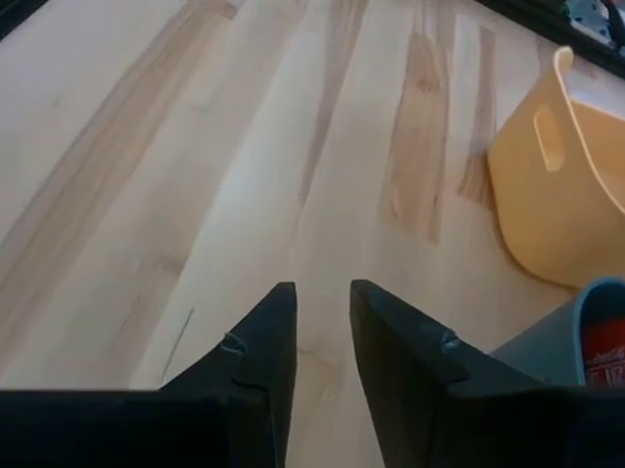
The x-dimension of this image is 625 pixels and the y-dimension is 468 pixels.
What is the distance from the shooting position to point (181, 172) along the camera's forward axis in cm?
21.9

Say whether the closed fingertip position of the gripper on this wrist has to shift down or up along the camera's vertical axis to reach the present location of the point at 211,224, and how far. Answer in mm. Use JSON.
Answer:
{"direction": "up", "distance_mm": 23}

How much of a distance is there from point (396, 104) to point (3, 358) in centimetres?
27.9

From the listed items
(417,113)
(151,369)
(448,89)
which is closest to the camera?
(151,369)

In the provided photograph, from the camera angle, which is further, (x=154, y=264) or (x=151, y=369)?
(x=154, y=264)

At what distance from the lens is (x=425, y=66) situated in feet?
1.154

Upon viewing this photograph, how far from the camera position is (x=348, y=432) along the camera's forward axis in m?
0.187

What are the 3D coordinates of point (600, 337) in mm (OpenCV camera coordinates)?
(106, 38, 159)

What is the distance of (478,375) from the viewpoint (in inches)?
2.42

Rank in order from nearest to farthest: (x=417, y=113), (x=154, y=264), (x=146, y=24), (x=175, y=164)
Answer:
(x=154, y=264)
(x=175, y=164)
(x=146, y=24)
(x=417, y=113)

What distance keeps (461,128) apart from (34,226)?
11.42 inches

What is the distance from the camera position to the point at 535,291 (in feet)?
0.888

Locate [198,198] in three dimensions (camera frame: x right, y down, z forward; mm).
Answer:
(-59, -18, 216)

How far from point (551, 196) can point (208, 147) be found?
0.191 metres

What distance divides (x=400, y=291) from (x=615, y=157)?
0.705 ft

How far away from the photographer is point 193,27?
0.274 metres

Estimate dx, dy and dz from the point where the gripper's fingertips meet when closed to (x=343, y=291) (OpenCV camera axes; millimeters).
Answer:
(10, 12, 111)

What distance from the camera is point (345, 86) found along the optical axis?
0.302 m

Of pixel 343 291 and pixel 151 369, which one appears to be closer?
pixel 151 369

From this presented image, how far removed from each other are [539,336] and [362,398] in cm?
8.1

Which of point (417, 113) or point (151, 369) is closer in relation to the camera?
point (151, 369)

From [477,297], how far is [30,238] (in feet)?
0.766

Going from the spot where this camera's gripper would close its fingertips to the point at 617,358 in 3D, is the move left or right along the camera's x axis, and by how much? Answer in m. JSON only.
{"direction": "right", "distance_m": 0.098}

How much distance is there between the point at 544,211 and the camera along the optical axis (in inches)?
9.51

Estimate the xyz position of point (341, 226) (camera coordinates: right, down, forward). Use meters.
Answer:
(0.016, -0.004, 0.240)

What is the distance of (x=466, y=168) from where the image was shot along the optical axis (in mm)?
306

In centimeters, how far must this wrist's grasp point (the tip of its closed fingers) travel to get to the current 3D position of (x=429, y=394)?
4.9
